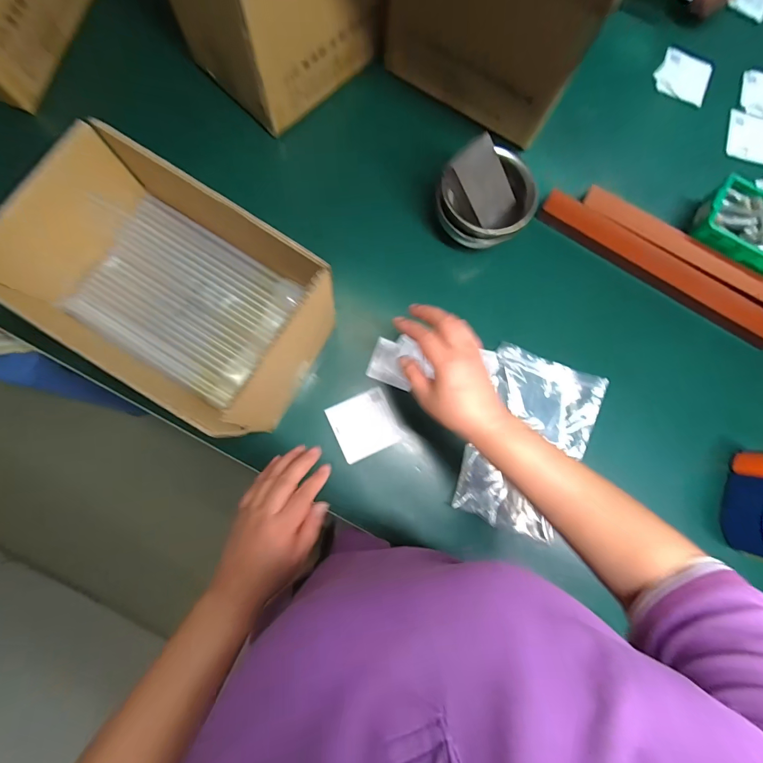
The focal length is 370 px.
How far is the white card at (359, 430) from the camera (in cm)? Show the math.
Opposite edges: (335, 438), (393, 411)
Real span ≈ 8.7 cm
Span in pixels = √((393 − 335)² + (438 − 411)²) = 64 px
Depth = focal length × real span ÷ span in pixels = 370 × 8.7 ÷ 64 = 50.3 cm
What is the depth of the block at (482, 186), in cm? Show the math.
Opposite edges: (467, 144), (505, 220)
Real span ≈ 11.3 cm
Span in pixels = √((505 − 467)² + (220 − 144)²) = 85 px
Depth = focal length × real span ÷ span in pixels = 370 × 11.3 ÷ 85 = 49.2 cm
